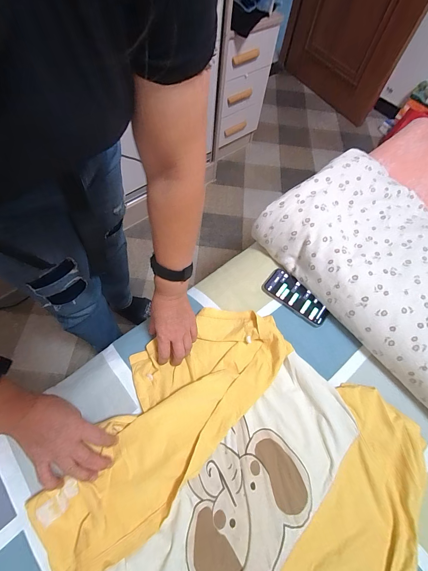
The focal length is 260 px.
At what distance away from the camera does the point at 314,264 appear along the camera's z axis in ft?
1.805

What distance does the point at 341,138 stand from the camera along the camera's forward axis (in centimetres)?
171.0

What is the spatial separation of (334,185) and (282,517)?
25.11 inches

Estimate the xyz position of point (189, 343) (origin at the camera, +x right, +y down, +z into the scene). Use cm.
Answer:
(-4.5, 10.6, 48.2)

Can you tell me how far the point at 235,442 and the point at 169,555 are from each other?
0.168m

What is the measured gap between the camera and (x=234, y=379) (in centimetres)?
48.5

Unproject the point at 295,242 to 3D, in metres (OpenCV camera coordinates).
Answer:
(0.177, -0.093, 0.572)

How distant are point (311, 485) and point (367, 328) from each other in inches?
11.26

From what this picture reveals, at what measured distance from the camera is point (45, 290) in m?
0.557

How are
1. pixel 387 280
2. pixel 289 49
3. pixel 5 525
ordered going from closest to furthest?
pixel 5 525 < pixel 387 280 < pixel 289 49

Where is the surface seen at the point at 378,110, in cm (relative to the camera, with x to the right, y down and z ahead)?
(114.9, -122.0, 184.2)

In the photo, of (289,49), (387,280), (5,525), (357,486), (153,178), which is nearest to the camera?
(153,178)

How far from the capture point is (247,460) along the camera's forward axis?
437 millimetres

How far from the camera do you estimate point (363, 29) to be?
138.1cm

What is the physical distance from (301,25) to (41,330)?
2403mm

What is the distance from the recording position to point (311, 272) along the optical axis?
560mm

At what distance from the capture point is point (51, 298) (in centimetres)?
59.3

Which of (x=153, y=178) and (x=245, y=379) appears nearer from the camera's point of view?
(x=153, y=178)

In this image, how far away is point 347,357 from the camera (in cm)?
52.7

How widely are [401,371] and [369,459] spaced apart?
0.163 m

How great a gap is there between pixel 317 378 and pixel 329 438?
97 millimetres

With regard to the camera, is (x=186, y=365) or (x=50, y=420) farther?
(x=186, y=365)
